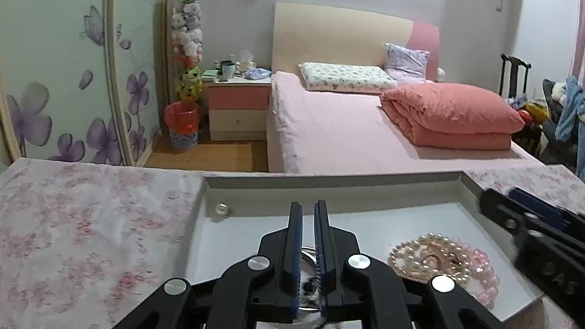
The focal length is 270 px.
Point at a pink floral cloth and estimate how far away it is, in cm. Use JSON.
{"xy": [102, 257], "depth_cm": 18.1}
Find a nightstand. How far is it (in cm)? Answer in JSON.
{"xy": [239, 103], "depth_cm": 185.9}
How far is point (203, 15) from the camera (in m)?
1.84
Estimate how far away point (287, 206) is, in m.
0.28
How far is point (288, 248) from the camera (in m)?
0.09
